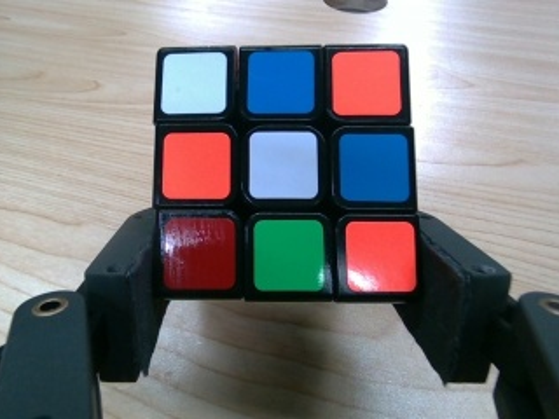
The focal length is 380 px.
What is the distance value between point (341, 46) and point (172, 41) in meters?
0.207

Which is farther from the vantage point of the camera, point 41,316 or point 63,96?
point 63,96

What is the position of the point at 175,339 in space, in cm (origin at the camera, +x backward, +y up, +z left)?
(-12.8, -4.5, 3.6)

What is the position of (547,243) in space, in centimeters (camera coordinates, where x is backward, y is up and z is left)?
(-16.3, -1.4, -10.8)

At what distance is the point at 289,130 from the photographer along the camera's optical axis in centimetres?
8.4

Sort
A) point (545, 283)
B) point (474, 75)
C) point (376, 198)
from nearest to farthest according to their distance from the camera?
point (376, 198) → point (545, 283) → point (474, 75)

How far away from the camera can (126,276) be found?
0.064 meters

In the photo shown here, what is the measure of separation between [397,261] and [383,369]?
2.43 inches

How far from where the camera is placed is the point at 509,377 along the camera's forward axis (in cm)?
6.7

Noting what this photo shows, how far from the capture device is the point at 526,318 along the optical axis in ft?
0.209

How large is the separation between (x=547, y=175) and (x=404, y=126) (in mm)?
140

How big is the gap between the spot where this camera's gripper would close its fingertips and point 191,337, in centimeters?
5.1

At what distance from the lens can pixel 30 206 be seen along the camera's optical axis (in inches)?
6.31

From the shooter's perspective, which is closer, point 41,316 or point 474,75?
point 41,316

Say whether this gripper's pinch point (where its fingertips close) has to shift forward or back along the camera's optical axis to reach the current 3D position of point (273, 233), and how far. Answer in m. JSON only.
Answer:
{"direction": "back", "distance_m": 0.033}

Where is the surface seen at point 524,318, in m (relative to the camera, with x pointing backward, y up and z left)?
(-0.064, -0.018, -0.039)

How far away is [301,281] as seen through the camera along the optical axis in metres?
0.079

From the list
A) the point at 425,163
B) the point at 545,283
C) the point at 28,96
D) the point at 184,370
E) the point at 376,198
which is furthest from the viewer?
the point at 28,96

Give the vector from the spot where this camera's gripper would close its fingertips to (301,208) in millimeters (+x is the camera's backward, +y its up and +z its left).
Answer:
(30, 7, -6)

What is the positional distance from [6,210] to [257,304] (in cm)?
12.0

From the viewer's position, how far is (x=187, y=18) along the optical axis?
278 mm

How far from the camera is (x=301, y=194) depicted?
0.270ft

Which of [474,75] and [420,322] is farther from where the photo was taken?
[474,75]

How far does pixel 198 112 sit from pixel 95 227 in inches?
3.85

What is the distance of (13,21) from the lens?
0.877 feet

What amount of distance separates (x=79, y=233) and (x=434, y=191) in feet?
0.515

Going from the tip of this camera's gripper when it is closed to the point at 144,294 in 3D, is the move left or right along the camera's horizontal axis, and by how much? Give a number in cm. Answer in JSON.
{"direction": "left", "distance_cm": 2.5}
